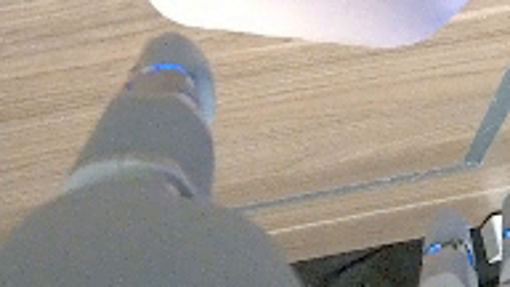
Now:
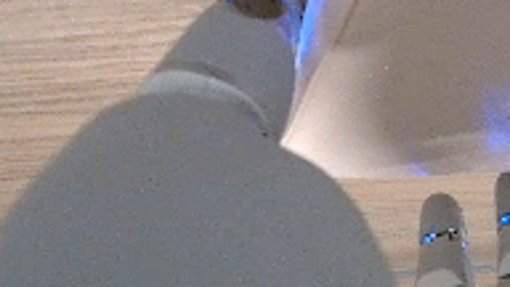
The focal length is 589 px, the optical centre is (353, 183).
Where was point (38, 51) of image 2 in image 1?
out of view
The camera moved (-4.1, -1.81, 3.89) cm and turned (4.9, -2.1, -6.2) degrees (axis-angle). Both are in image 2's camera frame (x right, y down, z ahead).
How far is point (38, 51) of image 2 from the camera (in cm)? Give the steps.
Same point in image 1: out of view, so can't triangulate
Estimated depth ≈ 19.7 cm
